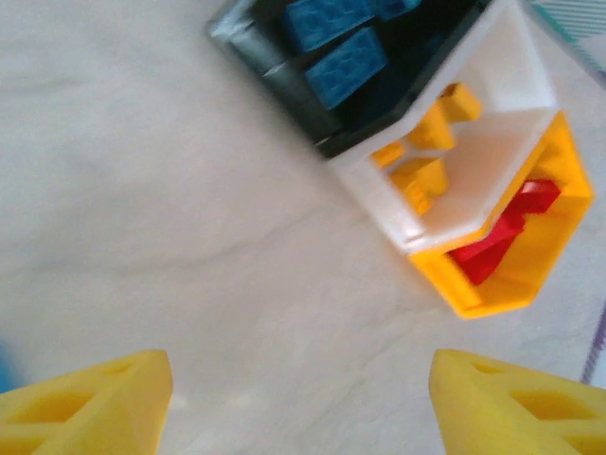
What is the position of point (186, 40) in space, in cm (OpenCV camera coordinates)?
(-7.5, -12.6, 24.7)

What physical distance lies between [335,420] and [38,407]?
352 millimetres

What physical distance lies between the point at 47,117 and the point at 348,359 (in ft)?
1.030

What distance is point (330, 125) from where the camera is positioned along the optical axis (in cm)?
26.2

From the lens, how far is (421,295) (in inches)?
15.60

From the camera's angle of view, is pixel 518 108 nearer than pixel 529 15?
Yes

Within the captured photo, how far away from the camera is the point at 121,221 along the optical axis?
24.8cm

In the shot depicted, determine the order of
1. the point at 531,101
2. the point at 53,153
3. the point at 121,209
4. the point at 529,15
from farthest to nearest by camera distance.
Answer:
the point at 529,15
the point at 531,101
the point at 121,209
the point at 53,153

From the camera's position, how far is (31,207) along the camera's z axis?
8.78 inches

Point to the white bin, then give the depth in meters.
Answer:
(383, 203), 0.301 meters

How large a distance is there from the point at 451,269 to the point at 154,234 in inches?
10.21

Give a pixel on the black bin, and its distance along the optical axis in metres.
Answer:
(285, 84), 0.246 metres

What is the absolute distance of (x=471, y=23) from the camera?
25.9 cm

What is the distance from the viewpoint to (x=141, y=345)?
0.268 m

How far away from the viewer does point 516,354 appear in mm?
506

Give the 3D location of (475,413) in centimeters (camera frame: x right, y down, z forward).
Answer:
(3.5, 3.6, 7.2)

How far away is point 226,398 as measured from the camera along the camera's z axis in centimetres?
30.8

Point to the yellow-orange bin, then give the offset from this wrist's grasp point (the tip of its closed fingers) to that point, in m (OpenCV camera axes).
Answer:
[473,289], offset (0.178, 0.026, 0.282)

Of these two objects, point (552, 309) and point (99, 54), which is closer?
point (99, 54)

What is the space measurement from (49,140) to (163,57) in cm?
8.8
